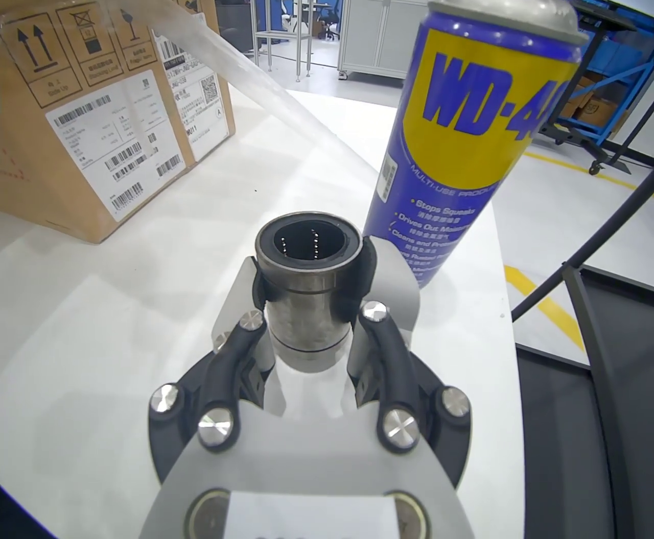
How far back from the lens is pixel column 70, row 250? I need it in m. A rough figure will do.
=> 0.20 m
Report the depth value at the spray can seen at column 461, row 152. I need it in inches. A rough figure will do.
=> 4 in
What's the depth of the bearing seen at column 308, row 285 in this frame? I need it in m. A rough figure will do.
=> 0.10 m
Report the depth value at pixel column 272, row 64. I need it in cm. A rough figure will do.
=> 341 cm
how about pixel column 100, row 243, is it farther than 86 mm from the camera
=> Yes
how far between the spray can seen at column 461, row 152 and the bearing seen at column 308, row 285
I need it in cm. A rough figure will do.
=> 9 cm
